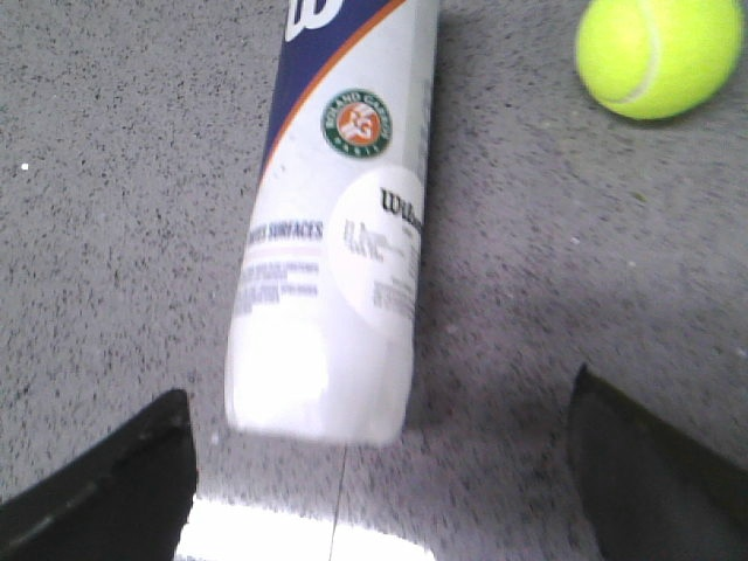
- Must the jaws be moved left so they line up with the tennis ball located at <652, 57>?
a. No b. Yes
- a
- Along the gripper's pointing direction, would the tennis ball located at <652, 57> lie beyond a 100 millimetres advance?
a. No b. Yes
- b
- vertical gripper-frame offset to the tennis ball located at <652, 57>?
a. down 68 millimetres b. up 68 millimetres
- b
